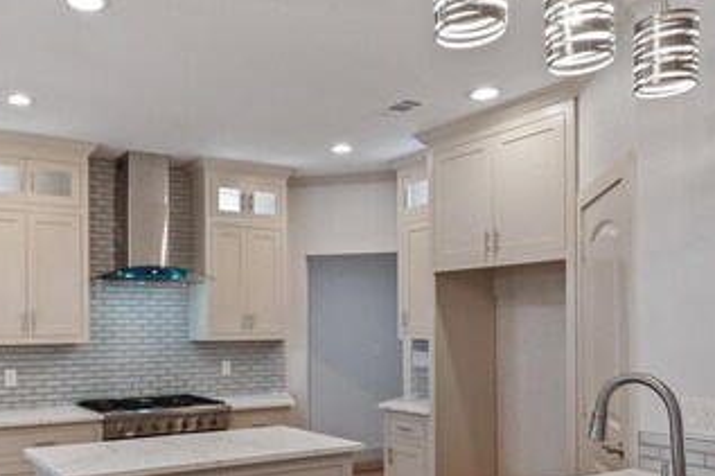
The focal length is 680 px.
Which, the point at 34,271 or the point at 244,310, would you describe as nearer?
the point at 34,271

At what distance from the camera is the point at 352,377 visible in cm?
683

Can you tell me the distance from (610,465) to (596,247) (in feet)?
3.23

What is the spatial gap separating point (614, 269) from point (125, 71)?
93.5 inches

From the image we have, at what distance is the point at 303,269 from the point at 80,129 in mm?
2500

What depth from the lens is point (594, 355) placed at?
337cm

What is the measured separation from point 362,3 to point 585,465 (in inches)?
94.4

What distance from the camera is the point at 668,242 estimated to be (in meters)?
2.72

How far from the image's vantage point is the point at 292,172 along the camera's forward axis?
5682mm

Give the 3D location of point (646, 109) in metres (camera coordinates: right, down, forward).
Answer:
(1.03, -0.46, 2.90)

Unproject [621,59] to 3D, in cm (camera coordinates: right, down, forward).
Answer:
(104, -71, 321)

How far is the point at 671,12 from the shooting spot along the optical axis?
2.03m

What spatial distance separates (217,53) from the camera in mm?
3170

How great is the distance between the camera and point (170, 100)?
148 inches

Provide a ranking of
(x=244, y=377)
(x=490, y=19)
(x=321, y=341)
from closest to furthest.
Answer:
(x=490, y=19)
(x=244, y=377)
(x=321, y=341)

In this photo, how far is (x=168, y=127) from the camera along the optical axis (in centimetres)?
429

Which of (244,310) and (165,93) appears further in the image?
(244,310)

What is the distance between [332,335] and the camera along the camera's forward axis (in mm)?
6771

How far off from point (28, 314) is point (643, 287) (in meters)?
3.45

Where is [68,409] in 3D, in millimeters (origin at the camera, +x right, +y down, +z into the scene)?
(-1954, 1155, 4272)

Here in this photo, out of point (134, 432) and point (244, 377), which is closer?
point (134, 432)

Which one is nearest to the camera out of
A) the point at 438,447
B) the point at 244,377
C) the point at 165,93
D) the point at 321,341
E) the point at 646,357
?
the point at 646,357

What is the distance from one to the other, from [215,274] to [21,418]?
181 cm
